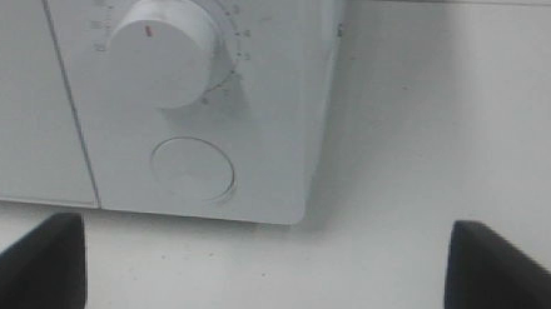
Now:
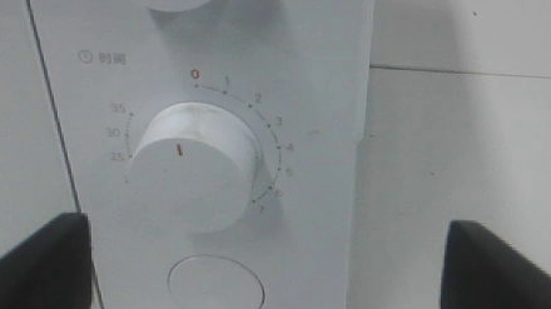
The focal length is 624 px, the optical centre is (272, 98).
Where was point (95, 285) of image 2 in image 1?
[90, 167]
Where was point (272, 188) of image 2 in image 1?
[235, 73]
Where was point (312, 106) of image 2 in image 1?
out of view
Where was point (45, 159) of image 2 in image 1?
[40, 49]
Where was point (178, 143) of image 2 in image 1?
[146, 25]
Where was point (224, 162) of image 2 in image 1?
[187, 42]
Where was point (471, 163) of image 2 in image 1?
[441, 80]
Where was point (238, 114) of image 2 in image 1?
[201, 4]
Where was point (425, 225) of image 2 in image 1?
[392, 133]
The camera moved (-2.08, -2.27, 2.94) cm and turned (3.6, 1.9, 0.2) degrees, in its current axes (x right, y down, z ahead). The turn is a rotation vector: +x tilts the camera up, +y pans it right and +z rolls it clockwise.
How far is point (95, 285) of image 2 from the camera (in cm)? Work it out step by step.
Same point in image 1: (90, 167)
Lens distortion: small
Without the rotation = (90, 167) rotated by (-3.6, -1.9, -0.2) degrees = (66, 209)
Parallax in y = 209 - 285 = -76 px
Pixels from centre = 209 - 98 = 111 px
Depth = (focal length * move down - pixels from centre * move ahead) / parallax = (624 * (-2.27) - 111 * 2.94) / (-76) = (-1416.48 - 326.34) / (-76) = -1742.82 / (-76) = 22.9 cm
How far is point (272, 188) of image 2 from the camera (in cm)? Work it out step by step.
Same point in image 1: (235, 73)
Lens distortion: small
Without the rotation = (235, 73) rotated by (-3.6, -1.9, -0.2) degrees = (214, 112)
Parallax in y = 112 - 188 = -76 px
Pixels from centre = 112 - 98 = 14 px
Depth = (focal length * move down - pixels from centre * move ahead) / parallax = (624 * (-2.27) - 14 * 2.94) / (-76) = (-1416.48 - 41.16) / (-76) = -1457.64 / (-76) = 19.2 cm
